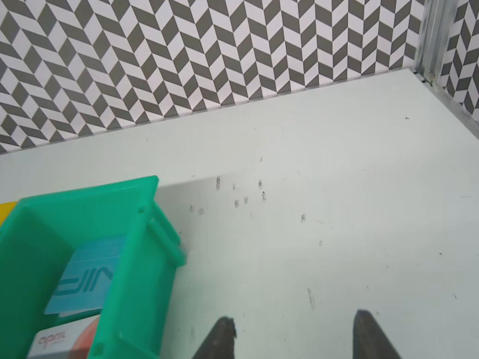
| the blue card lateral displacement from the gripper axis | left: 16.9 centimeters |
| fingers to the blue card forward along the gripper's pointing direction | 11.0 centimeters |
